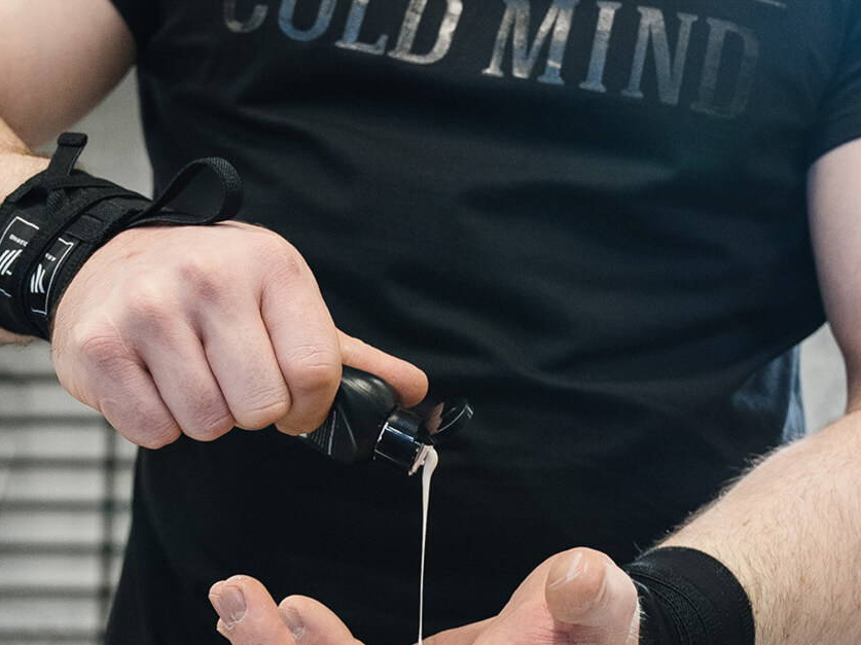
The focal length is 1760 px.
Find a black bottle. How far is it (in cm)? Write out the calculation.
Location: (382, 423)
Edge pixels: (298, 434), (463, 425)
Size in pixels = √((463 - 298)² + (434 - 425)²) = 165 px
True size ≈ 7.0 cm
Depth = focal length · true size / size in pixels = 1760 · 7.0 / 165 = 74.7 cm
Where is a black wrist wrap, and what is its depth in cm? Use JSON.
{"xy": [75, 233], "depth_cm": 76.9}
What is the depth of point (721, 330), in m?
0.947
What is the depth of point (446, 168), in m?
0.922
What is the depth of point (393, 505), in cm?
91.1
